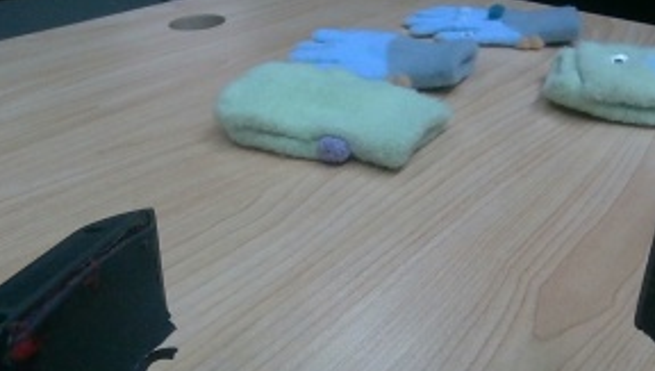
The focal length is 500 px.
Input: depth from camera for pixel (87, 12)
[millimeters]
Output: Roughly 1616 mm
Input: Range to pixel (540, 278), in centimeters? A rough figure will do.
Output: Roughly 17 cm
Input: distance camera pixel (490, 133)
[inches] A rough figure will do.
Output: Roughly 11 in
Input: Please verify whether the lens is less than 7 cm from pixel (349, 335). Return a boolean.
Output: False
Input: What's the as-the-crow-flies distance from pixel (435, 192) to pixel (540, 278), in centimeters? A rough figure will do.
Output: Roughly 6 cm
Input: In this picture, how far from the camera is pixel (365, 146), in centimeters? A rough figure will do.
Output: Roughly 24 cm
